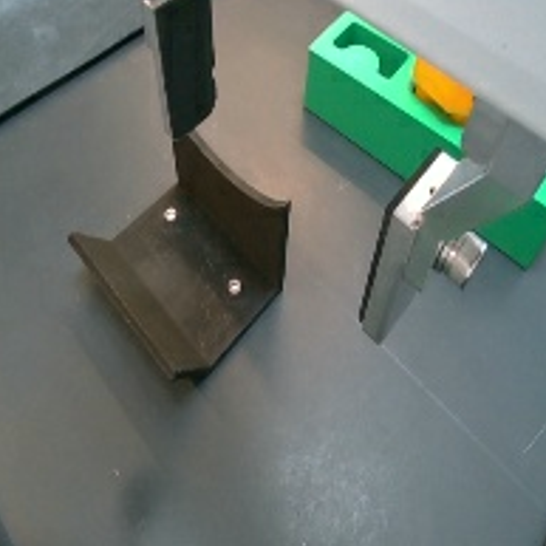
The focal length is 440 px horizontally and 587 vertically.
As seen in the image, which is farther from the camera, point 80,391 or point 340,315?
point 340,315

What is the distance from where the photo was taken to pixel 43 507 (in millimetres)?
265

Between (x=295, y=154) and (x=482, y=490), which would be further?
(x=295, y=154)

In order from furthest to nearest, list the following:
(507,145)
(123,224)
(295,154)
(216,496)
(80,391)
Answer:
(295,154) > (123,224) > (80,391) > (216,496) > (507,145)

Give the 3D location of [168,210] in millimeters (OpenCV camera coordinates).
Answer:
(-87, -39, 363)

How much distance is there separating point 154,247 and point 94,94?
0.174 metres

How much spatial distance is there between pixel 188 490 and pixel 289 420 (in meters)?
0.075

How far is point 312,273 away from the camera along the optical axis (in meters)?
0.354

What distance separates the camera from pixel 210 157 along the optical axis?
32.5cm

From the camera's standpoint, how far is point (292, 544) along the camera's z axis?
264mm

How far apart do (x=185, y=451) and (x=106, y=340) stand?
89 millimetres

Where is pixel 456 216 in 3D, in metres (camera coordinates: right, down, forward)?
(0.044, -0.010, 0.106)

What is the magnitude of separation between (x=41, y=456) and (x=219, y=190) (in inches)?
7.25

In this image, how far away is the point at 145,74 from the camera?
18.03 inches

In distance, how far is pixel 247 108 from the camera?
43.9cm

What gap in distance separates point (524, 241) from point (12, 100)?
0.467m

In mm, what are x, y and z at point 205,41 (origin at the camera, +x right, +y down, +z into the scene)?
(-24, -63, 159)

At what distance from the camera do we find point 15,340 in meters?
0.315

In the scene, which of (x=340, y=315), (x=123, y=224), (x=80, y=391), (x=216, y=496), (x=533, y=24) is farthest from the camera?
(x=123, y=224)

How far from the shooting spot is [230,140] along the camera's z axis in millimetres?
419

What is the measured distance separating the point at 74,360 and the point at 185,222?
11.7cm

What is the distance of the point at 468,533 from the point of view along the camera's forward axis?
27.2 centimetres

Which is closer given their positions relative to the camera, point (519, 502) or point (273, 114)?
point (519, 502)
